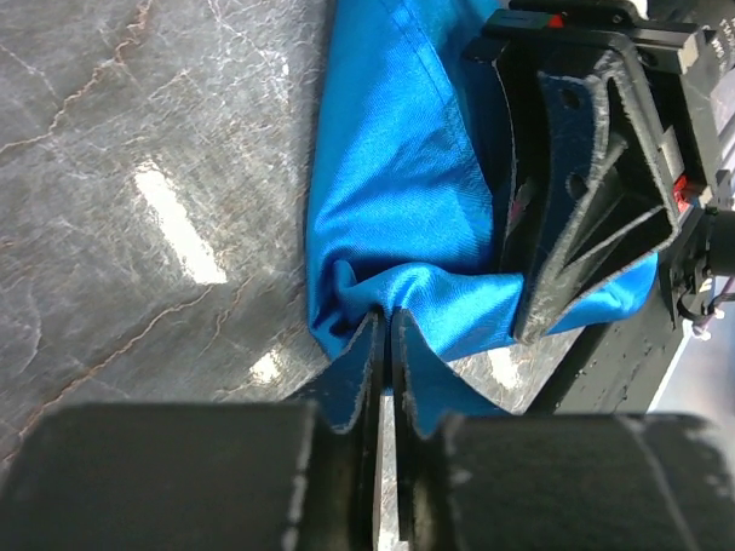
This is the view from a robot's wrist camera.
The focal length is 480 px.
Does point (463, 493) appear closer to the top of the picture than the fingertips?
No.
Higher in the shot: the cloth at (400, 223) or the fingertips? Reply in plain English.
In the shot, the cloth at (400, 223) appears higher than the fingertips.
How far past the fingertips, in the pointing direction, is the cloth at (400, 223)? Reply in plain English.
To be level with the cloth at (400, 223), the gripper must still advance 1.5 inches.
